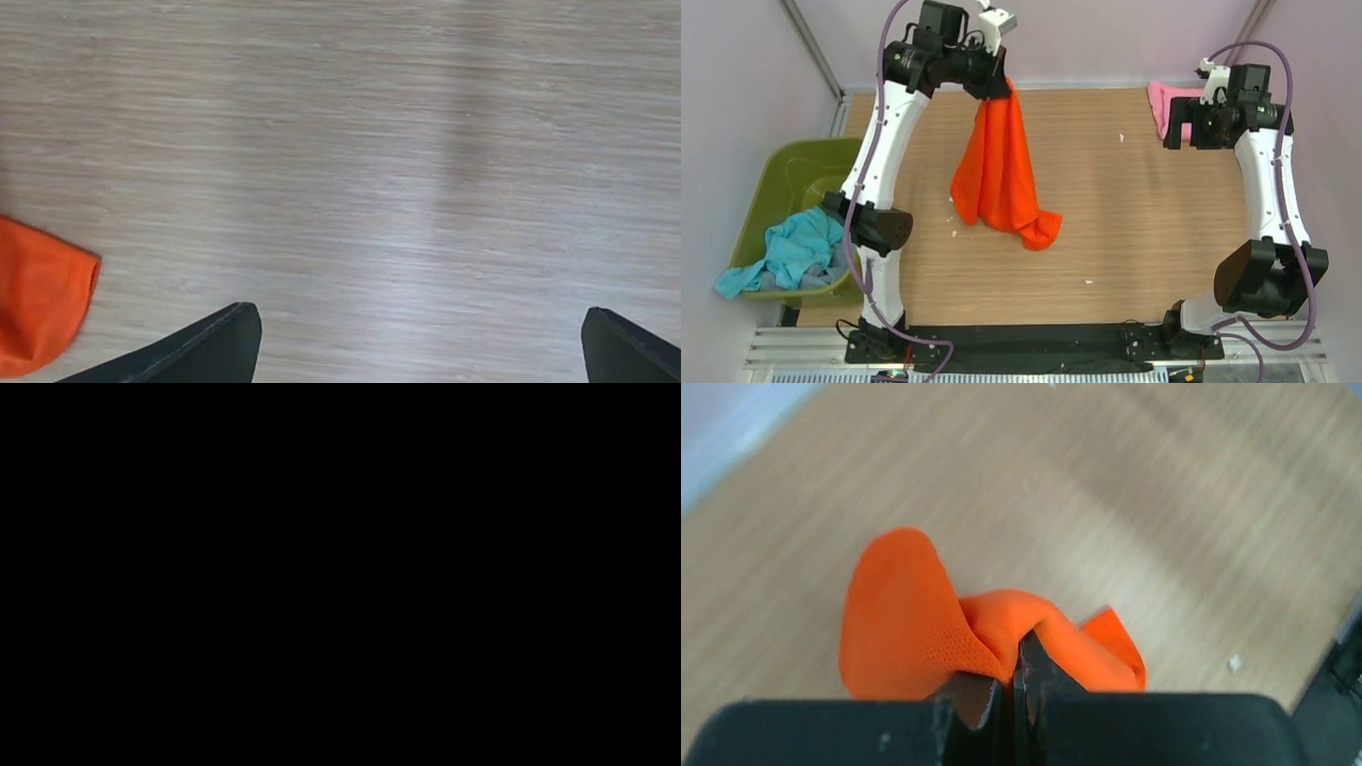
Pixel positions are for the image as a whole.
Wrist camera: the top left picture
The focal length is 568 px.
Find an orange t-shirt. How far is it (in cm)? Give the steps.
Location: (12, 307)
Endpoints: (31, 227), (31, 372)
Apparent size = 372 - 227 = 145 px
Real size ≈ 10.3 cm
Distance = focal length * real size / apparent size = 568 * 10.3 / 145 = 40.3 cm
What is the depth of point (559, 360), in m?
0.376
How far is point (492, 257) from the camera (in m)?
0.368
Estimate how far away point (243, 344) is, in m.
0.138
